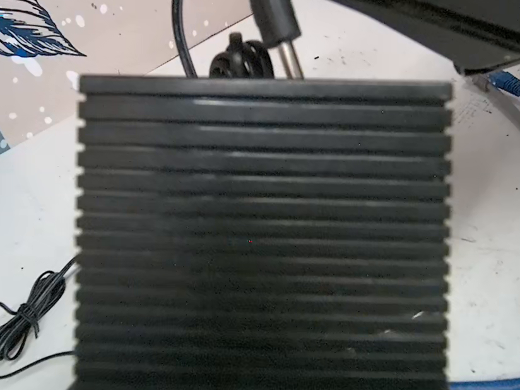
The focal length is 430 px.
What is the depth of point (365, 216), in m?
0.072
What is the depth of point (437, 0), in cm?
9.3
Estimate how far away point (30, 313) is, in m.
0.278
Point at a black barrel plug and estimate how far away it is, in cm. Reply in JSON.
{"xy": [270, 0], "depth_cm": 8.9}
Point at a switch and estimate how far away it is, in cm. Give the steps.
Pixel: (260, 231)
Edges: (76, 301), (447, 304)
Size in pixels = sqrt((447 - 76)^2 + (304 - 301)^2) = 371 px
True size ≈ 6.3 cm
Depth = focal length * true size / size in pixels = 430 * 6.3 / 371 = 7.3 cm
